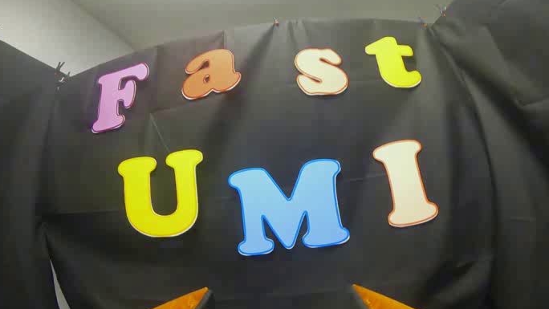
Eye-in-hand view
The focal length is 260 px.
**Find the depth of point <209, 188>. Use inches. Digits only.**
33.5

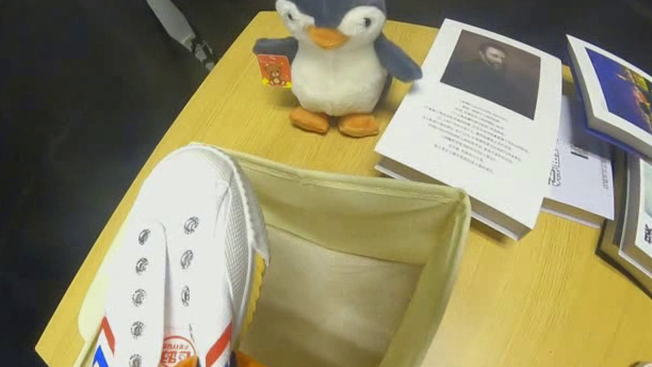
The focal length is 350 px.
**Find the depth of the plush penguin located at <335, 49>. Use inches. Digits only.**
12.4

